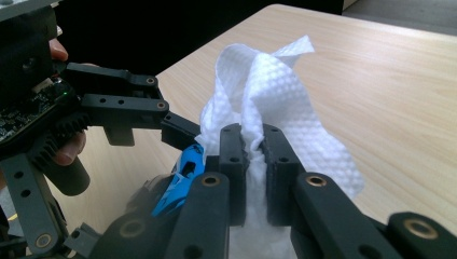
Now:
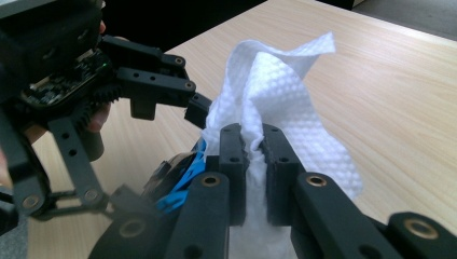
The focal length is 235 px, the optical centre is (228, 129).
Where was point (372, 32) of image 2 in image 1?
[362, 35]
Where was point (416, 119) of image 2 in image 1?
[418, 119]
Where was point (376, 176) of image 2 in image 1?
[382, 185]
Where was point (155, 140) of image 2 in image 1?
[152, 165]
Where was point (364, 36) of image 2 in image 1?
[355, 39]
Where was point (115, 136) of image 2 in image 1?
[112, 164]
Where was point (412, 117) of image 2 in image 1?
[413, 117]
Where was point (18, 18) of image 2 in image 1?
out of view
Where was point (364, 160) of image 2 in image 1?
[368, 168]
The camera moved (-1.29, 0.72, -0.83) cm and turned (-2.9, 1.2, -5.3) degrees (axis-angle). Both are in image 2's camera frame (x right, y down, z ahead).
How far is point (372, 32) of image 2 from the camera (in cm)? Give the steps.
In image 1: (362, 35)
Lens distortion: small
Corrected for the turn = (362, 35) rotated by (2.9, -1.2, 5.3) degrees = (367, 35)
Disparity in x = 367 - 372 = -5 px, too small to triangulate
Depth ≈ 37.8 cm
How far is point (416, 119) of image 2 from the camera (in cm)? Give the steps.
In image 1: (418, 119)
Lens distortion: small
Corrected for the turn = (418, 119) rotated by (2.9, -1.2, 5.3) degrees = (411, 124)
Disparity in x = 411 - 416 = -5 px, too small to triangulate
Depth ≈ 26.2 cm
